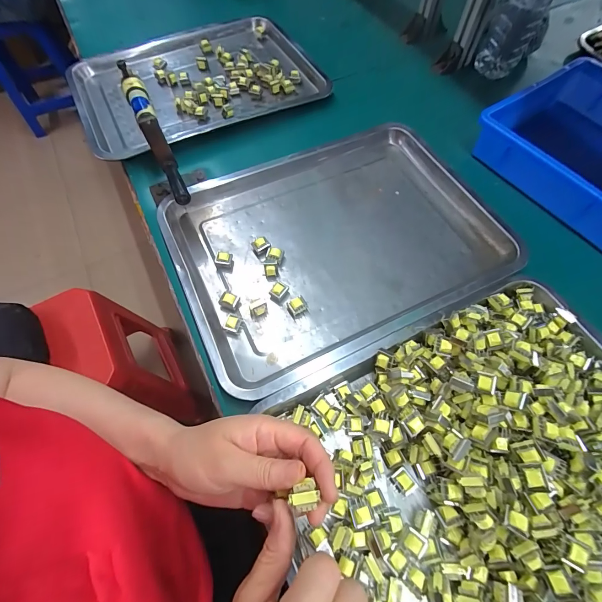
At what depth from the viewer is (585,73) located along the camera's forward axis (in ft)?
1.583

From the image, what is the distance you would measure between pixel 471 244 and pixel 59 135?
184.2cm

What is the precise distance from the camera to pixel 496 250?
404 millimetres

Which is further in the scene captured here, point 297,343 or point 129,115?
point 129,115

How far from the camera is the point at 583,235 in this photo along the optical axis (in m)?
0.413

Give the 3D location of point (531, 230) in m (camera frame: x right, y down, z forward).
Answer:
(0.335, -0.102, 0.466)

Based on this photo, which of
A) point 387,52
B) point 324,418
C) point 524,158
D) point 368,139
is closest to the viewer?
point 324,418

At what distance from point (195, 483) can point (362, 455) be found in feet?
0.495

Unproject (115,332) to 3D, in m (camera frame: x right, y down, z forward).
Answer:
(-0.423, 0.071, 0.728)

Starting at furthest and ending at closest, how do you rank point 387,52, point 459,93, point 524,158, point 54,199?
point 54,199, point 387,52, point 459,93, point 524,158

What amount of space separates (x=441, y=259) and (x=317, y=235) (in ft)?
0.534

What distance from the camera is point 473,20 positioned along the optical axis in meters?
0.520

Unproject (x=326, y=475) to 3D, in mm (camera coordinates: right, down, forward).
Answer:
(17, 115, 211)

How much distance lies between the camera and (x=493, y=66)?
56.3 centimetres

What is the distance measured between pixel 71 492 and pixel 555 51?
95.0cm

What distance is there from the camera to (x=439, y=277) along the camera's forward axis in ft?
1.299

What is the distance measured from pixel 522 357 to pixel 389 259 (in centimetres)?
17.9

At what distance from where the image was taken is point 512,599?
239 millimetres

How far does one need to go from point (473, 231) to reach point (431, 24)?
0.467 metres

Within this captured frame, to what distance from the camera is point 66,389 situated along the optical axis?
294 mm

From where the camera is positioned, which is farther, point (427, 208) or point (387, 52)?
point (387, 52)

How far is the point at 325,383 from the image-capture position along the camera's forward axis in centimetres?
32.3

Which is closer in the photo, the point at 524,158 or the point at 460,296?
the point at 460,296
